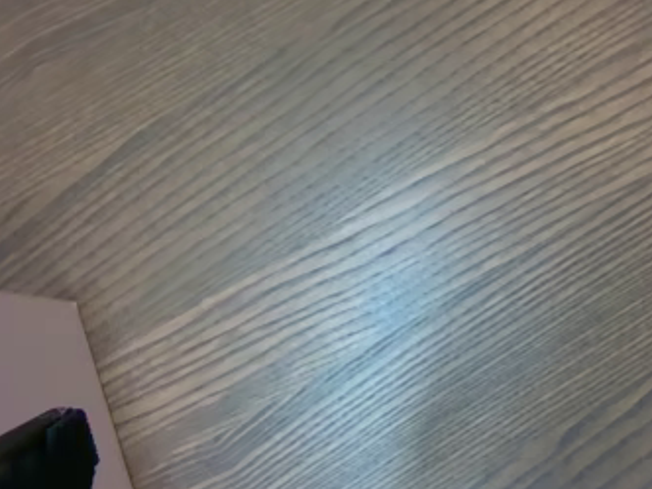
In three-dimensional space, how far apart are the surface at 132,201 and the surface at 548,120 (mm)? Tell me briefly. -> My estimate is 262 millimeters.
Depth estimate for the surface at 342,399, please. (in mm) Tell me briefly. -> Depth: 365 millimeters.
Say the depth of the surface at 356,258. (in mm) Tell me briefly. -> Looks like 378 millimeters.
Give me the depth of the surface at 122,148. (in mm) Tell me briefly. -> 421 millimeters from the camera.
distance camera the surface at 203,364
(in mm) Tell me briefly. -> 385 millimeters.
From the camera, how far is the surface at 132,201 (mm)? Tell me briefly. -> Approximately 413 millimeters.
